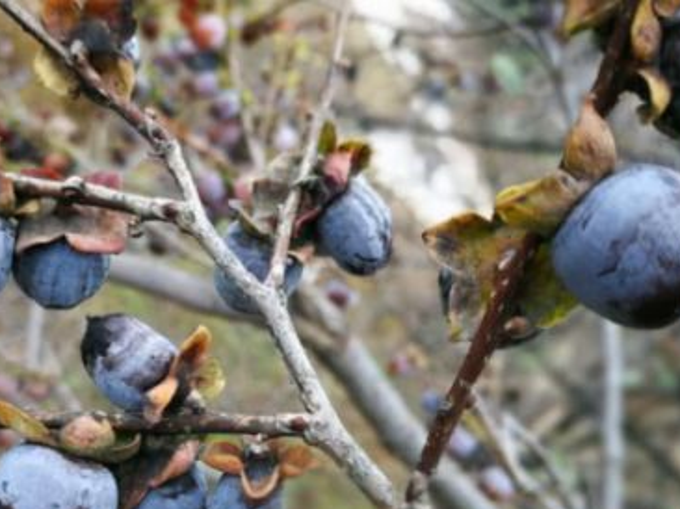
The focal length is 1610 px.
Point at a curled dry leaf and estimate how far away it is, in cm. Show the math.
Location: (480, 274)
Endpoints: (424, 234), (565, 314)
Span in the image = √((565 − 424)² + (314 − 234)²) = 162 px
Physical span ≈ 1.8 cm
Distance from the camera = focal length × physical span / span in the image = 1610 × 1.8 / 162 = 17.9 cm
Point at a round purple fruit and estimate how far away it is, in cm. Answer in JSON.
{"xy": [643, 247], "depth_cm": 16.4}
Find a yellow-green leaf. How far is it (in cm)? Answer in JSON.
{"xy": [539, 203], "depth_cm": 17.0}
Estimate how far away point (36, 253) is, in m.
0.190
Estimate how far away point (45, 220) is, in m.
0.191
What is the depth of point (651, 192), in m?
0.165
